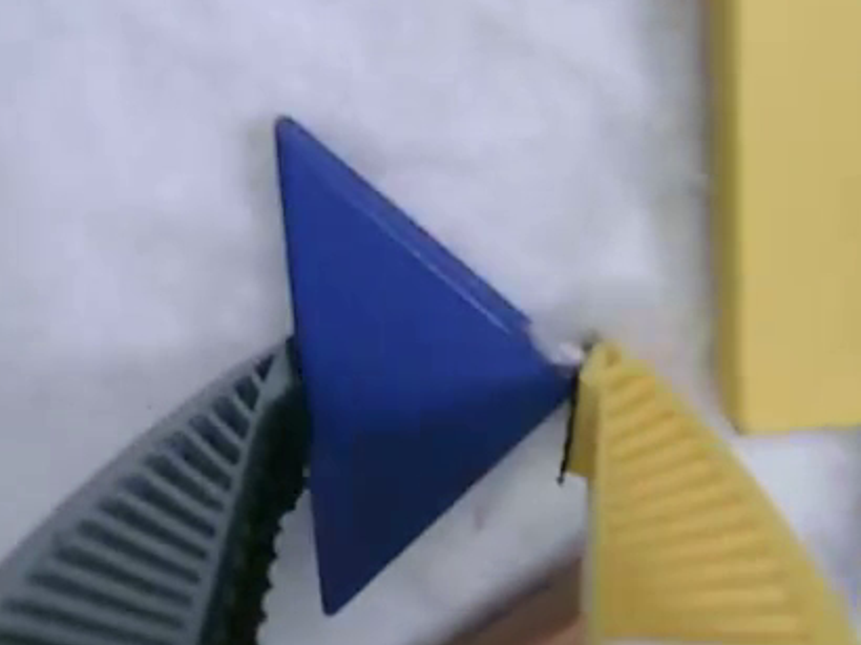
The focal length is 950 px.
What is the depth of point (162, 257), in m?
0.12
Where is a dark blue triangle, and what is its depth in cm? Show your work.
Position in the image: (397, 385)
Endpoints: (294, 368), (532, 338)
Span in pixels = √((532 - 294)² + (368 - 338)²) = 240 px
True span ≈ 2.9 cm
Depth = focal length × true span / span in pixels = 950 × 2.9 / 240 = 11.5 cm
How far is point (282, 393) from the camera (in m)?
0.11
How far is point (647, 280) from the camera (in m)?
0.12
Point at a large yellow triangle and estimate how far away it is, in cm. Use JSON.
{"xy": [849, 169], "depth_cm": 10.0}
